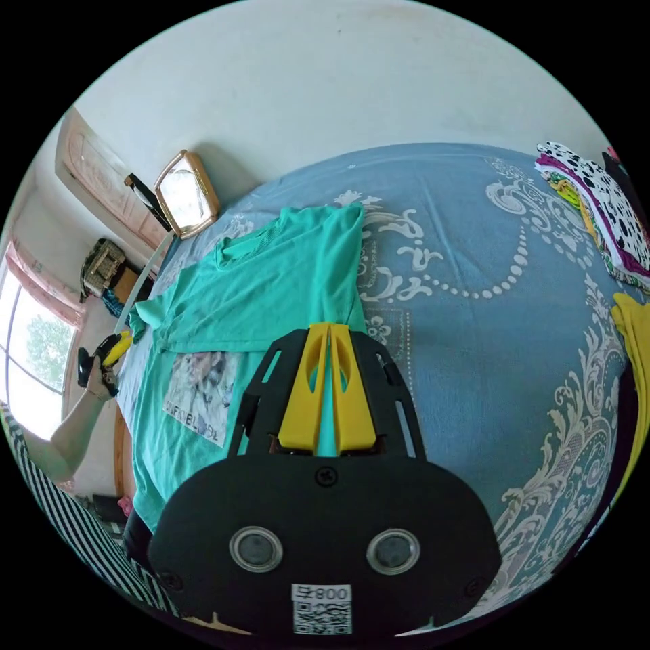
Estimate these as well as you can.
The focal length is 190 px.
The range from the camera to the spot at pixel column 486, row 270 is 19 centimeters.
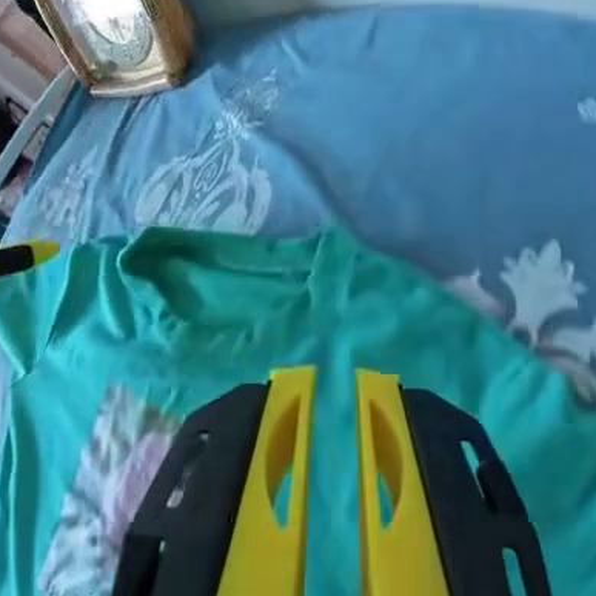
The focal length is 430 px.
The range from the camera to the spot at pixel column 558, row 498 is 22 centimeters.
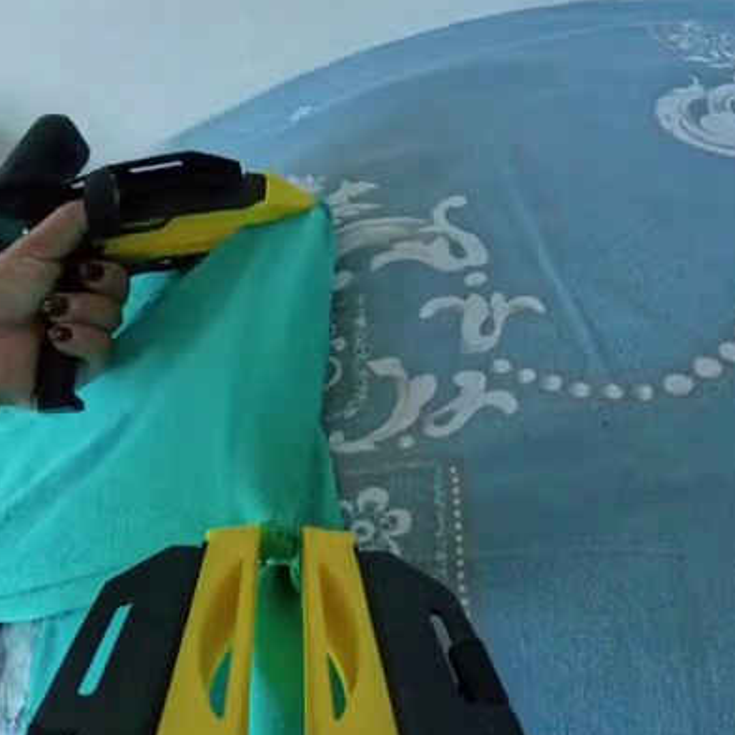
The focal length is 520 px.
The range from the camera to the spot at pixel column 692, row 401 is 20 centimeters.
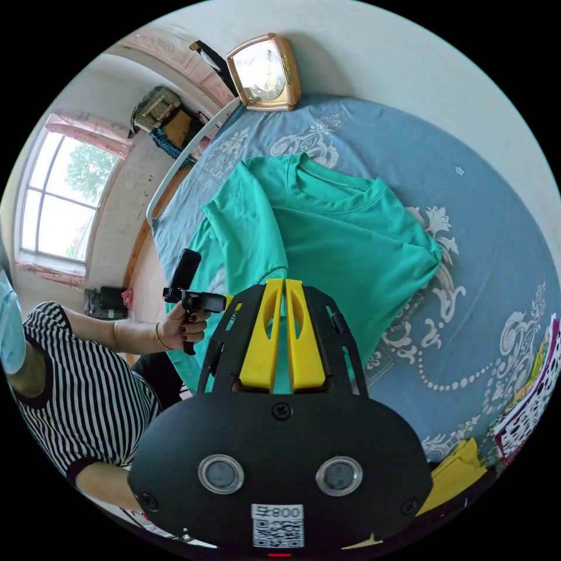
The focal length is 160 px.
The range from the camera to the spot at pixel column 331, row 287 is 33 centimeters.
